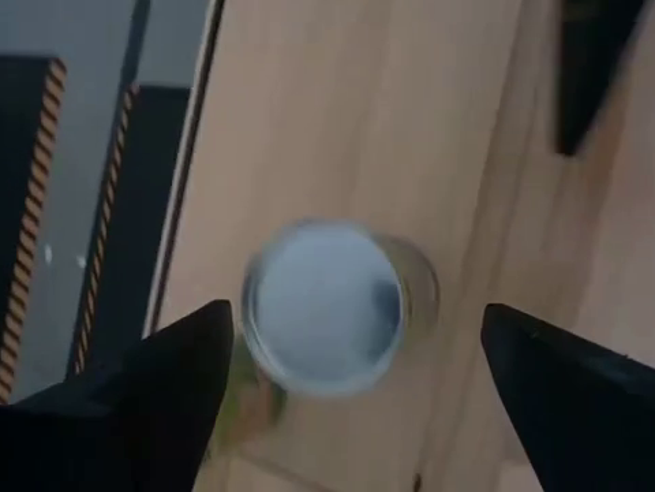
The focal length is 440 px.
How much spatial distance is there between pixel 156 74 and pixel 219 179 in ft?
4.425

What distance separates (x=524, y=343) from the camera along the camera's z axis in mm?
89

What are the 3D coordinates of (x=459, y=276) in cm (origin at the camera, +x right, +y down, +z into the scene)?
(7.2, 1.7, 24.3)

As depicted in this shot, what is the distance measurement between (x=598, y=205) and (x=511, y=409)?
21.2 centimetres

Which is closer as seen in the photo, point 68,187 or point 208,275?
point 208,275

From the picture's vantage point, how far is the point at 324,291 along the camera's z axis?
0.168 m

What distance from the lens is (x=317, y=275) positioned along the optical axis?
0.554 ft

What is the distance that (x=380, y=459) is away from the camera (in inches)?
9.92

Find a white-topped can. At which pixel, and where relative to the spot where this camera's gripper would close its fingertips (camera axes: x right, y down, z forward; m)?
(325, 308), offset (-0.011, 0.003, 0.059)

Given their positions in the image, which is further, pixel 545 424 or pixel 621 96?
pixel 621 96

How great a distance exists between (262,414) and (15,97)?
1958 mm

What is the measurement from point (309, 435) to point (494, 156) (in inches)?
8.25

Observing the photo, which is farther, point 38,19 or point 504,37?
point 38,19

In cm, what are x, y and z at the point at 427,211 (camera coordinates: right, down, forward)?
(5.7, -2.0, 25.1)

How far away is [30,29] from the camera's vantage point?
1.693 m

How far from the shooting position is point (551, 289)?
0.266m

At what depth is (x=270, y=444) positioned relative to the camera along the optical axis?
0.277 m

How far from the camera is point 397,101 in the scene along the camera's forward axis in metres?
0.261
